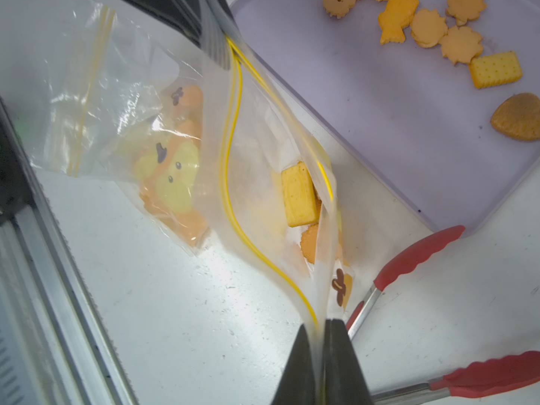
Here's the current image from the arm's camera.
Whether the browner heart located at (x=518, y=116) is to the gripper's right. yes
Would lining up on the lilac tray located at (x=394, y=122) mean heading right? yes
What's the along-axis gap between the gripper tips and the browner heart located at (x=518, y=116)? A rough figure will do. 20 cm
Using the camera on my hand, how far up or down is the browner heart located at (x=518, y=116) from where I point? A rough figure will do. 4 cm up
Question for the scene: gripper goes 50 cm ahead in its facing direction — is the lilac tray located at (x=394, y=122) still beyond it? no
